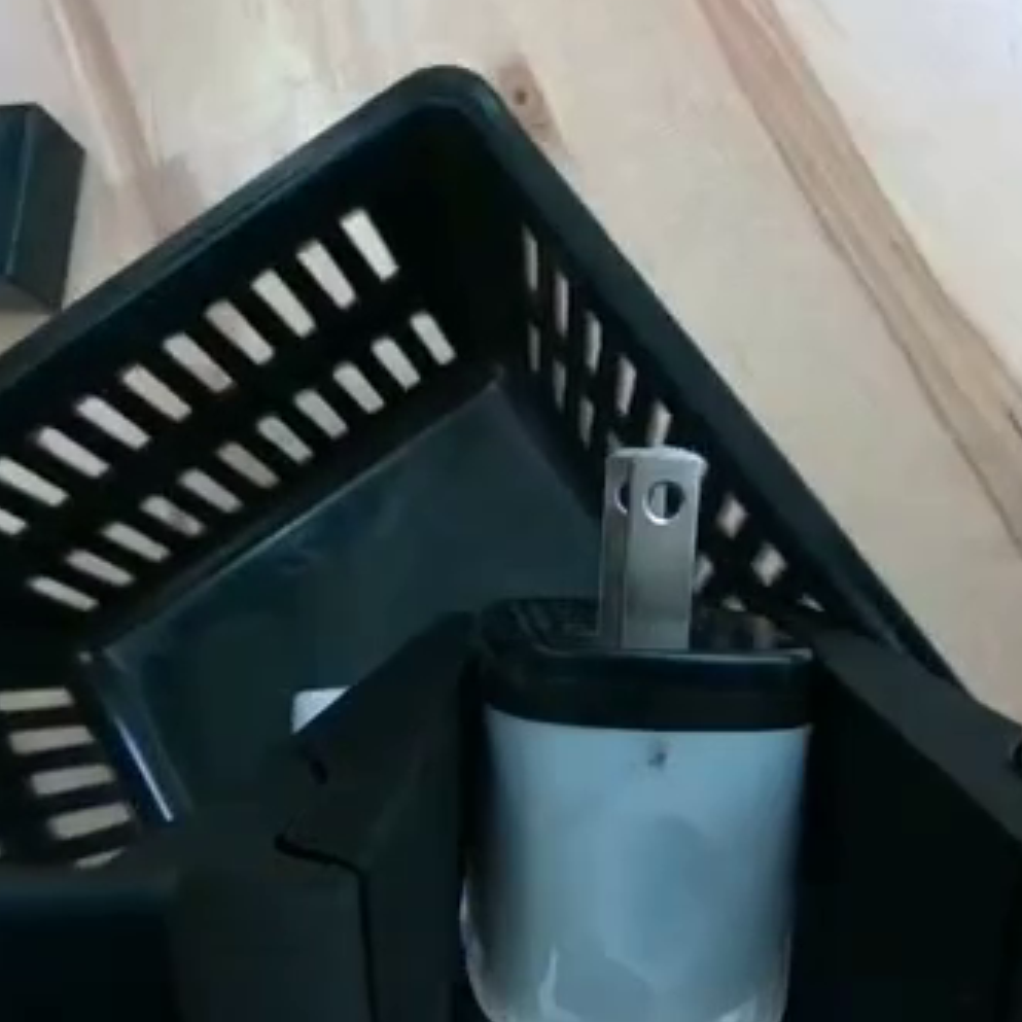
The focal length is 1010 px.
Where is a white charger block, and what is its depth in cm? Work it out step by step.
Position in the image: (634, 872)
Opposite edges: (473, 875), (791, 894)
Apparent size = sqrt((791 - 473)^2 + (894 - 875)^2) = 319 px
Physical size ≈ 2.7 cm
Depth = focal length * physical size / apparent size = 1010 * 2.7 / 319 = 8.5 cm
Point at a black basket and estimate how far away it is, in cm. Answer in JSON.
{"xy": [263, 467], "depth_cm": 15.5}
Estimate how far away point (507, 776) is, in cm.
8.3
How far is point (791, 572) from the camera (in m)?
0.108
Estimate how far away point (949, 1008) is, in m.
0.068
